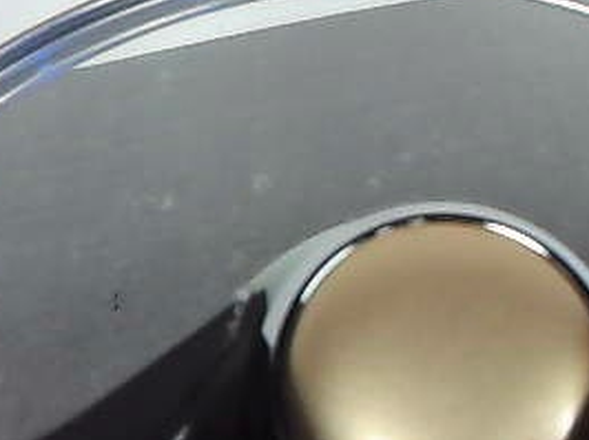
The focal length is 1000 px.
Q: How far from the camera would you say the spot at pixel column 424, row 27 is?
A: Estimated at 805mm.
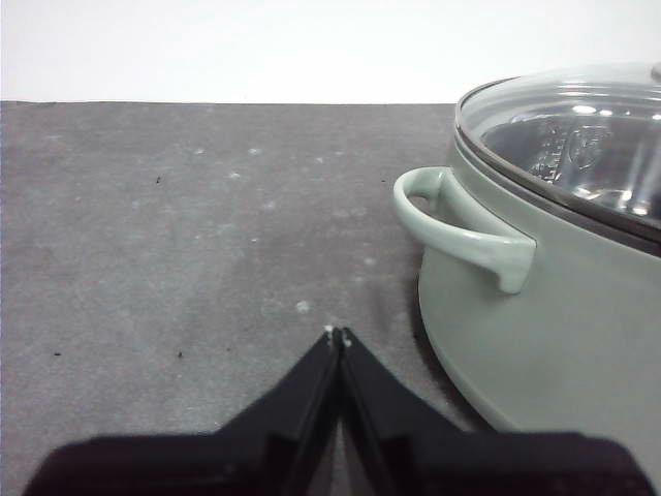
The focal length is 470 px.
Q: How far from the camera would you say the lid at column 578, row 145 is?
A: Estimated at 318mm.
